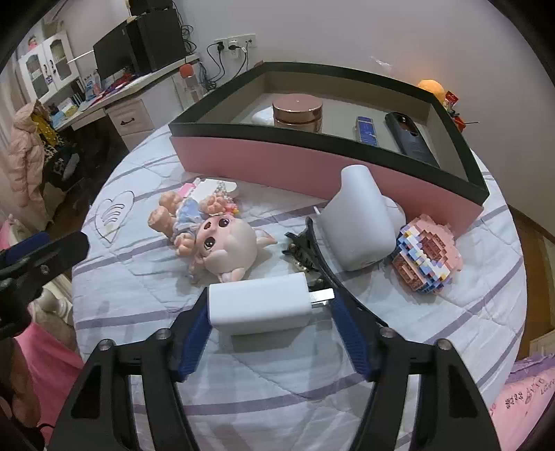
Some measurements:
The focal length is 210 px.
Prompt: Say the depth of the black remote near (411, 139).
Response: About 7.5 inches from the camera.

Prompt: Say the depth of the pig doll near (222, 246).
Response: About 4.8 inches from the camera.

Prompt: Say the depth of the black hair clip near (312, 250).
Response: About 5.5 inches from the camera.

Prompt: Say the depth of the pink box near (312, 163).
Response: About 5.8 inches from the camera.

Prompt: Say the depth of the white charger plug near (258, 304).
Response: About 3.8 inches from the camera.

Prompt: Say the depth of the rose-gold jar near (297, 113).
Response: About 6.1 inches from the camera.

